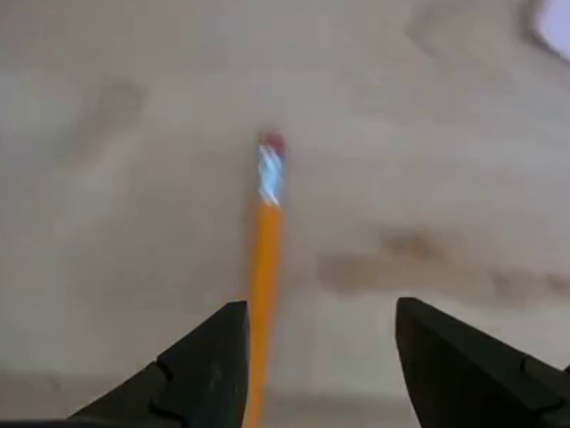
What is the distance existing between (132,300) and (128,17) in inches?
3.45

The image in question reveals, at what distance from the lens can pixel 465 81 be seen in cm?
15.8

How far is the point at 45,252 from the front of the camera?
0.144 metres

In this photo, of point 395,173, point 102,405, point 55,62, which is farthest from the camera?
point 395,173

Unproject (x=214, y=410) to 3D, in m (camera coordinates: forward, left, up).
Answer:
(0.071, 0.011, -0.031)

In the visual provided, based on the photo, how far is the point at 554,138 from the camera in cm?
16.6

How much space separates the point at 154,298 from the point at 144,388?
90mm

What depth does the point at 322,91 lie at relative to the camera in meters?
0.151

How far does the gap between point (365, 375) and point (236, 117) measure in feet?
0.332

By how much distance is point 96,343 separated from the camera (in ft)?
0.492

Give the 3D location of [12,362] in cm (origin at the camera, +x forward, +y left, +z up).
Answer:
(14.7, 8.9, -4.8)

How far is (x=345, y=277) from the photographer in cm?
16.1

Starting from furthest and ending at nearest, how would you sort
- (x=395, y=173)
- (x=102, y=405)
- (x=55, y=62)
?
(x=395, y=173) → (x=55, y=62) → (x=102, y=405)

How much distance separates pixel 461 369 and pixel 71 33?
0.448ft

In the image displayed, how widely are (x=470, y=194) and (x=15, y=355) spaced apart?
0.162m

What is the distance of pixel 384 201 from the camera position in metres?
0.159

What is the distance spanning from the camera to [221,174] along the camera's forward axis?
15.0 cm

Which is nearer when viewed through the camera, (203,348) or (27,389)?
(203,348)

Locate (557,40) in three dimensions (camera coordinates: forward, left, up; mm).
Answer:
(161, -93, 59)

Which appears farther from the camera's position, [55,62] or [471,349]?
[55,62]

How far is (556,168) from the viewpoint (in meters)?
0.167
